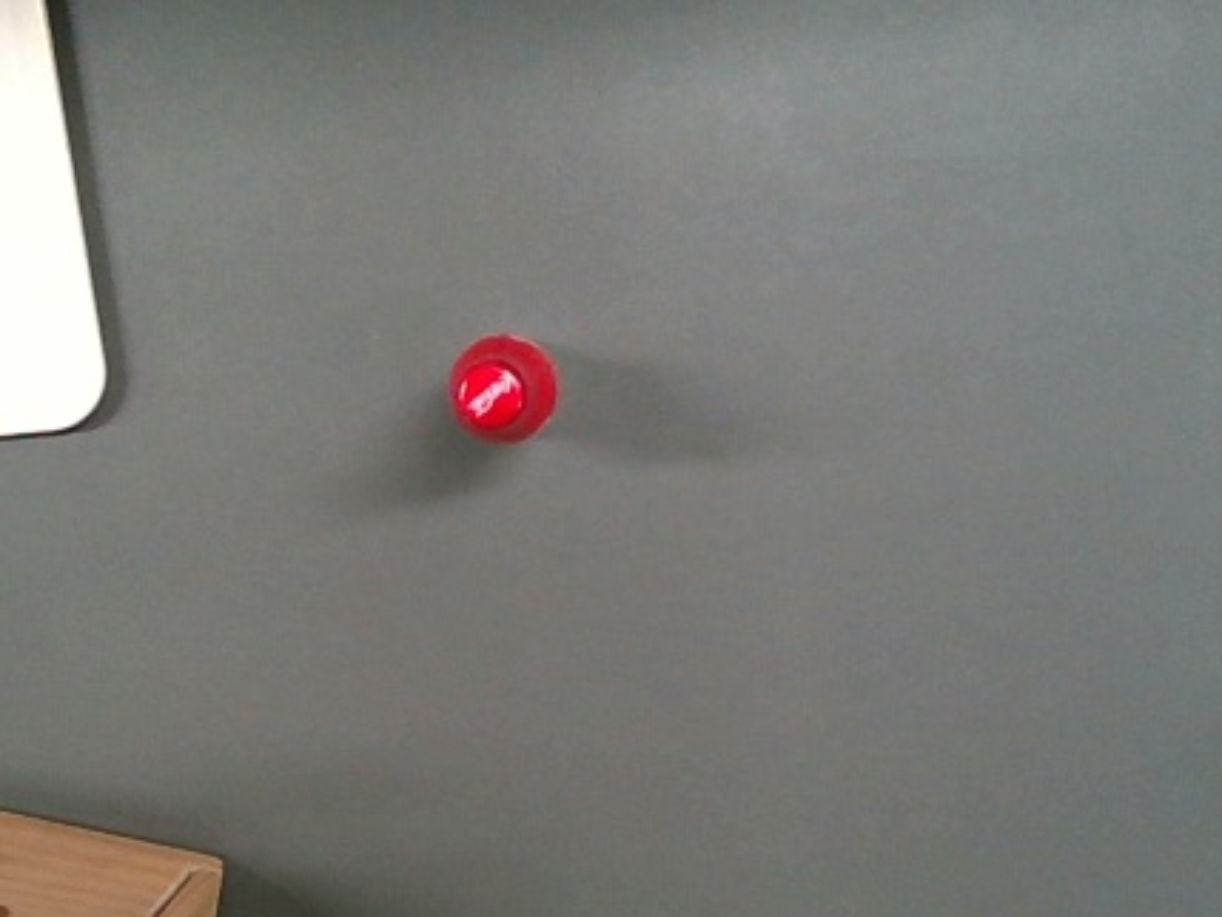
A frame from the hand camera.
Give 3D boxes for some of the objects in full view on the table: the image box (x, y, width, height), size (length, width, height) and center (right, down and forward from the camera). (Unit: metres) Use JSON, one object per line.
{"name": "red bottle", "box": [450, 333, 108, 111], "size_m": [0.047, 0.041, 0.172], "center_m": [-0.048, -0.035, 0.536]}

